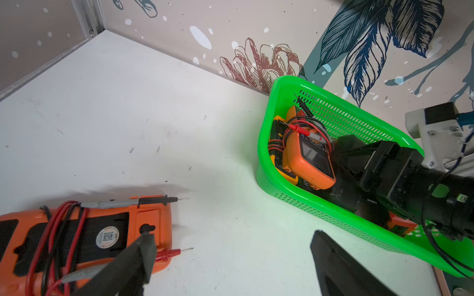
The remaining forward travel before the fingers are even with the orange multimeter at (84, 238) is 4.9 cm.
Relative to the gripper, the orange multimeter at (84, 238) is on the left.
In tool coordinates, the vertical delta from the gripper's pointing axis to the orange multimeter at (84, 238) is 7.0 cm down.
